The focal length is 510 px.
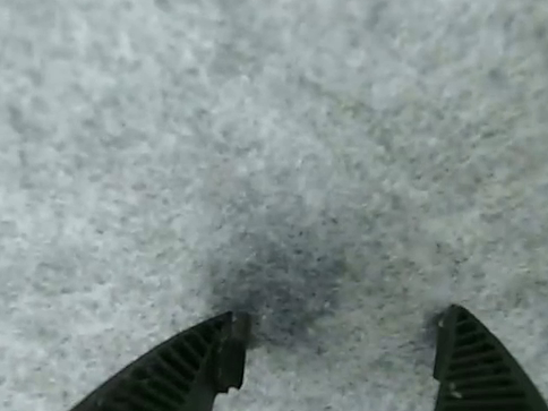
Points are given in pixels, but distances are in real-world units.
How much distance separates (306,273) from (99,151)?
0.165 ft

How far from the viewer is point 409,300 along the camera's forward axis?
0.117 m

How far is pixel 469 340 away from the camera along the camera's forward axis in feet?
0.343

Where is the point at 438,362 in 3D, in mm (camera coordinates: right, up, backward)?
(34, -32, -105)

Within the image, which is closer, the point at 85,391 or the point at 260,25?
the point at 260,25

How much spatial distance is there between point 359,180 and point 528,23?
0.040 m

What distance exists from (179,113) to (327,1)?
0.108 feet

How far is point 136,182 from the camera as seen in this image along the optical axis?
0.102 meters

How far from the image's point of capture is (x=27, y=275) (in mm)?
110

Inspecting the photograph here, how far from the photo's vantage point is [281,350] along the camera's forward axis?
0.401 ft

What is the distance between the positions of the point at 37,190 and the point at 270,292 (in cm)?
5.3

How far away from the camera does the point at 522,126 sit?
101 mm

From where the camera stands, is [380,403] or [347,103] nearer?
[347,103]

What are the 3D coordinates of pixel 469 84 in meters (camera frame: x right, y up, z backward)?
(0.036, 0.022, -0.097)

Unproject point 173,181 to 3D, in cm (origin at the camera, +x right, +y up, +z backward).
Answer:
(-2.0, 0.5, -10.3)

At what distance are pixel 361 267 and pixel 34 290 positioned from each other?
72 millimetres

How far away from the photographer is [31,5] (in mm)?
88

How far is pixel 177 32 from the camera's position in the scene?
0.299 feet

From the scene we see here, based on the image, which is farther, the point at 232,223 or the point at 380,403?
the point at 380,403

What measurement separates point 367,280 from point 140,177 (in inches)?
2.11

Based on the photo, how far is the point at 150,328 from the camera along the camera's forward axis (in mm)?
118
